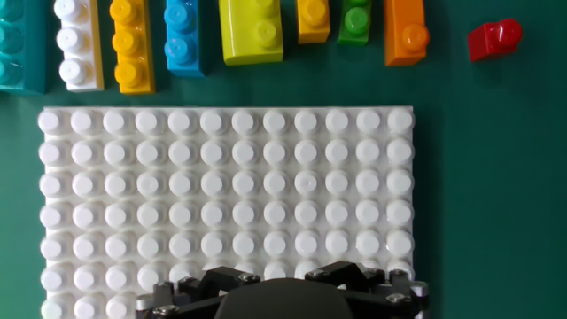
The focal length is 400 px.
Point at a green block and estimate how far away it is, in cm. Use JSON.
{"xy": [355, 16], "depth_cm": 40.4}
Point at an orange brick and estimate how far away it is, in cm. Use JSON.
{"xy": [406, 32], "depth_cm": 38.9}
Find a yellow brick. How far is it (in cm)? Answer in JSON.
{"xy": [251, 17], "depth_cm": 40.0}
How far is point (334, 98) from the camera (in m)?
0.44
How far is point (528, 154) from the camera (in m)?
0.45
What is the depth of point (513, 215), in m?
0.45
